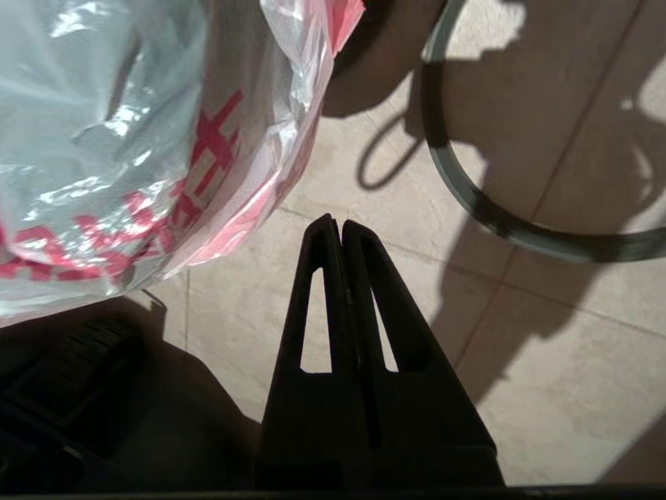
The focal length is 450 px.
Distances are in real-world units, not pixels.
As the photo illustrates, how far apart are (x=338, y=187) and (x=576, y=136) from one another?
0.189 metres

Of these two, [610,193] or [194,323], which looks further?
[194,323]

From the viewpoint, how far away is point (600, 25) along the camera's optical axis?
298 mm

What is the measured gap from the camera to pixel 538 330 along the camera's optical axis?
0.418 meters

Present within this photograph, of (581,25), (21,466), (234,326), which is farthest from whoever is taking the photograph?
(234,326)

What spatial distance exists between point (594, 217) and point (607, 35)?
130 millimetres

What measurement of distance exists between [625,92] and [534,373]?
0.259m

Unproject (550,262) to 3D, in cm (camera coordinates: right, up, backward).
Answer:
(18.1, -1.0, -38.5)

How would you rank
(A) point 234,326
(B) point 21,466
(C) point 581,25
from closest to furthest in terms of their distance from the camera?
1. (C) point 581,25
2. (B) point 21,466
3. (A) point 234,326

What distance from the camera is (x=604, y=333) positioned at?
400 millimetres

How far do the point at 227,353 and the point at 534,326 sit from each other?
34.8 cm

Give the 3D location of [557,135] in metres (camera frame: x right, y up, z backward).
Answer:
(0.164, 0.084, -0.337)

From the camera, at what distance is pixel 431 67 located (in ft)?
1.111

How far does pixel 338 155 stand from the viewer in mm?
398

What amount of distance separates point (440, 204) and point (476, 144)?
5.8cm

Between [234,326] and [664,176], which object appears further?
[234,326]

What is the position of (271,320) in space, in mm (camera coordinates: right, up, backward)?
(-72, -80, -508)

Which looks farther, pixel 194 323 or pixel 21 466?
pixel 194 323

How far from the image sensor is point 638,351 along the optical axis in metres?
0.398

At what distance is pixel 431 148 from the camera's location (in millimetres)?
369

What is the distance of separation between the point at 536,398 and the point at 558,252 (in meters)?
0.164

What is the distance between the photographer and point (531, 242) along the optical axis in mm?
381

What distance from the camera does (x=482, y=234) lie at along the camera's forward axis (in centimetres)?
39.2
